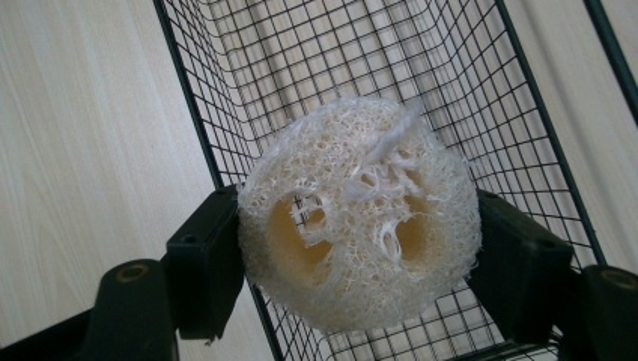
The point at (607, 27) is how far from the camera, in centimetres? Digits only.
20.4
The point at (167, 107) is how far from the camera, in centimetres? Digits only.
23.5
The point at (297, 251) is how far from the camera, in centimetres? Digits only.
7.6
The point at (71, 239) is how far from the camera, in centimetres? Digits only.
24.0
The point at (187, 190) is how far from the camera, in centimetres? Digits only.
23.2
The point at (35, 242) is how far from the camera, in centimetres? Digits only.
24.3
